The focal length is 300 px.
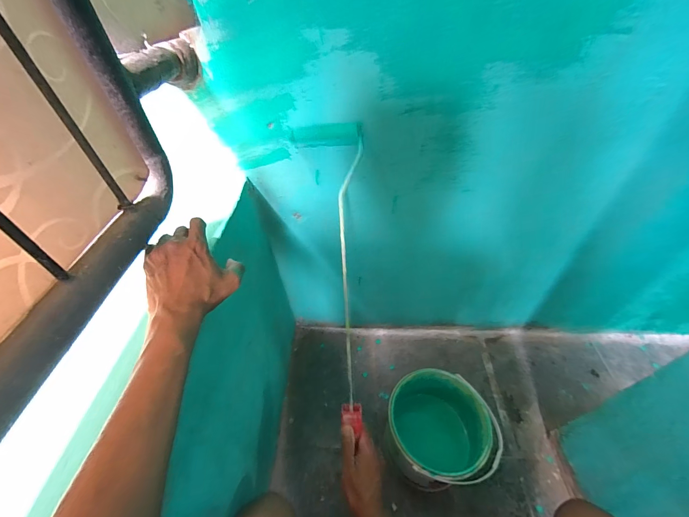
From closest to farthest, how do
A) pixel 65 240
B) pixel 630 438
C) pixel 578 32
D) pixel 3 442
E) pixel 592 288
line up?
pixel 3 442
pixel 65 240
pixel 578 32
pixel 630 438
pixel 592 288

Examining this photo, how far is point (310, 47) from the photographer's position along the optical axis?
0.406 meters

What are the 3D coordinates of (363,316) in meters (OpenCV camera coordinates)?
(0.055, 0.169, 0.861)

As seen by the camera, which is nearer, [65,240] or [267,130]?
[65,240]

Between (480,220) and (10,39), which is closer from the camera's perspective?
(10,39)

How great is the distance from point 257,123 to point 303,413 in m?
0.666

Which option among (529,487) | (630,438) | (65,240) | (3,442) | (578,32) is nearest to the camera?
(3,442)

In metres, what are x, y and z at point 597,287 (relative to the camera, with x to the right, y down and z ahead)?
(0.640, 0.074, 0.747)

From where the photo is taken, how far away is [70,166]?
10.68 inches

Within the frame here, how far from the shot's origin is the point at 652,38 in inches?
15.11

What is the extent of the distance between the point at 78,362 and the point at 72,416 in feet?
0.148

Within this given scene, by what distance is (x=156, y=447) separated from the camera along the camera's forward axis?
0.221m

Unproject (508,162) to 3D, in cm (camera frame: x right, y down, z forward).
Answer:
(28.8, -17.0, 52.0)

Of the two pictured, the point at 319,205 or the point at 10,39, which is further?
the point at 319,205

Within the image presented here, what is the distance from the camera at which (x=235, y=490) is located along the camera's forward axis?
46.9 centimetres

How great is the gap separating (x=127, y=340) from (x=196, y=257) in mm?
109

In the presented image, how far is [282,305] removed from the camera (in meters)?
0.757

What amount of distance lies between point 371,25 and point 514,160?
32.2 cm

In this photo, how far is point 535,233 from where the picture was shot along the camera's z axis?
24.62 inches

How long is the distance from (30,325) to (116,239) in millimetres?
106

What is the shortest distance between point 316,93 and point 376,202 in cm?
21.8

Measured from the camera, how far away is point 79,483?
0.188 metres

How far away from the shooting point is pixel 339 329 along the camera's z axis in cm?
89.9
